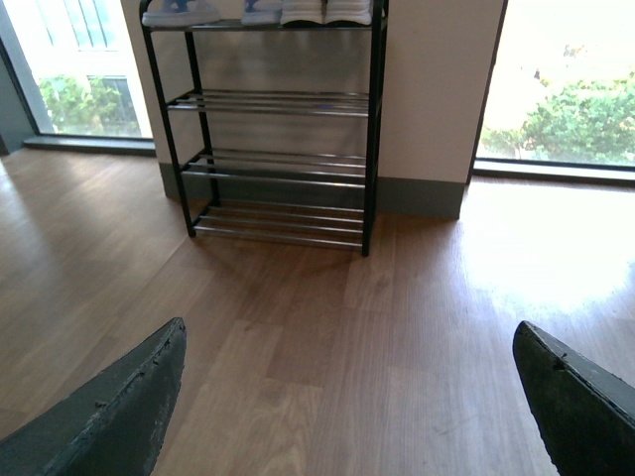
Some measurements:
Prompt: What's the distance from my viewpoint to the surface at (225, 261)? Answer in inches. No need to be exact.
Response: approx. 40 inches

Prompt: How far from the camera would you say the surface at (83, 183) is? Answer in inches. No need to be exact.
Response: approx. 56 inches

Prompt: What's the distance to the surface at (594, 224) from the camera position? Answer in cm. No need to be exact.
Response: approx. 113 centimeters

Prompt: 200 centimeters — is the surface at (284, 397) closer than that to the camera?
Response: yep

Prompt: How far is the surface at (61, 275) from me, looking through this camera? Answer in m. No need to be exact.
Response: approx. 0.98 meters

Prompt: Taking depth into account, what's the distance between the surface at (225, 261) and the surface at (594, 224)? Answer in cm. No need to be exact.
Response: approx. 105 centimeters

